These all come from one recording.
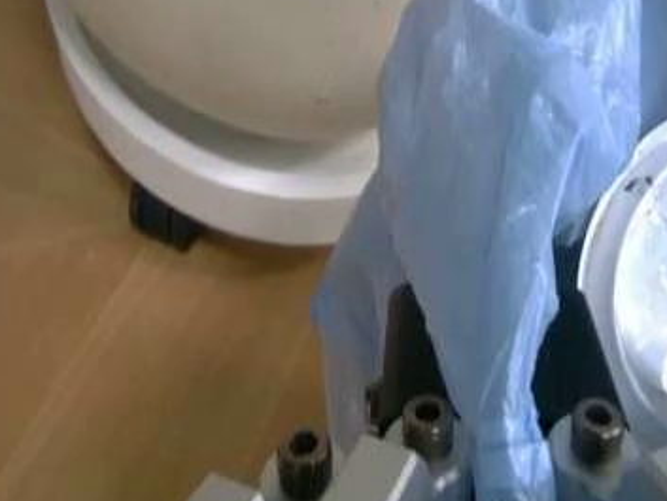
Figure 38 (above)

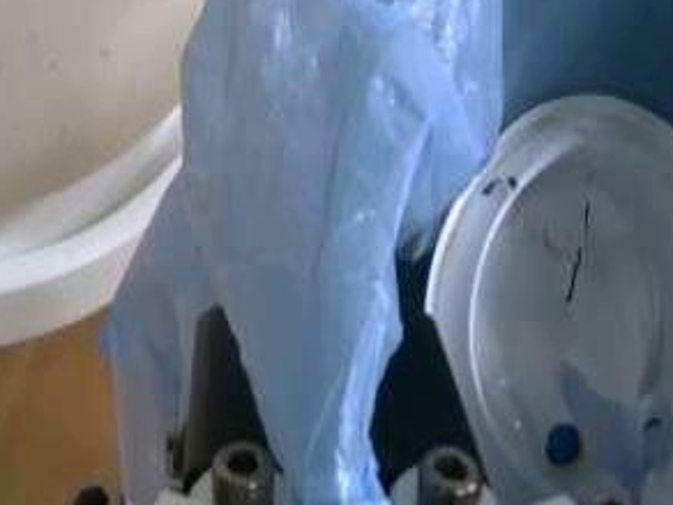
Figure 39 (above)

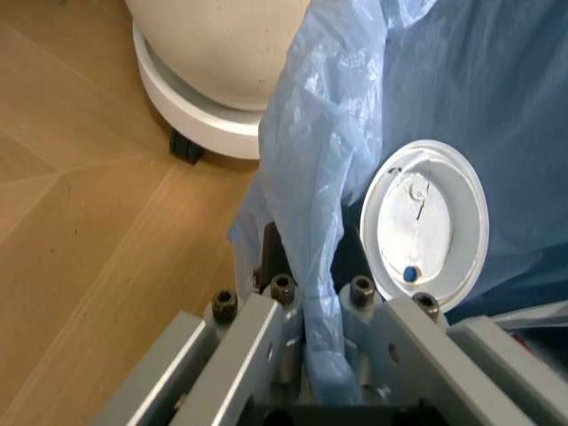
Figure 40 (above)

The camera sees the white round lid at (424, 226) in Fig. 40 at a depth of 200 mm.
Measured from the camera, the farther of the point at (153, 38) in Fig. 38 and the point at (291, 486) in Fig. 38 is the point at (153, 38) in Fig. 38.
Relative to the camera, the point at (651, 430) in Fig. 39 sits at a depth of 206 mm.
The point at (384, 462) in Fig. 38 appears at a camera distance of 82 mm.
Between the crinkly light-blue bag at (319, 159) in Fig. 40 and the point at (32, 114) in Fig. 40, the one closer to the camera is the crinkly light-blue bag at (319, 159) in Fig. 40.
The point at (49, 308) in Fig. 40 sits 392 mm from the camera.
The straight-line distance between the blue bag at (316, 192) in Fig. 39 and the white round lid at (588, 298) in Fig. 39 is 124 mm.
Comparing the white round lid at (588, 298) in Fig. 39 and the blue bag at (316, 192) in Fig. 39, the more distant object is the white round lid.
